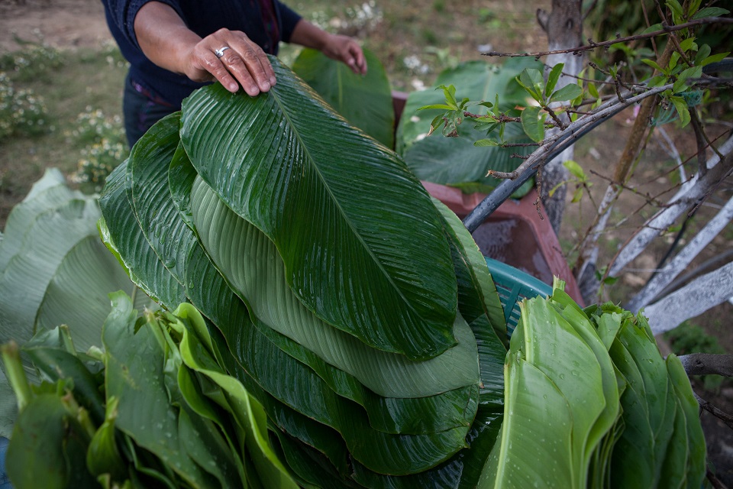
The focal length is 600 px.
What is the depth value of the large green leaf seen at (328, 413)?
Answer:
59.3 cm
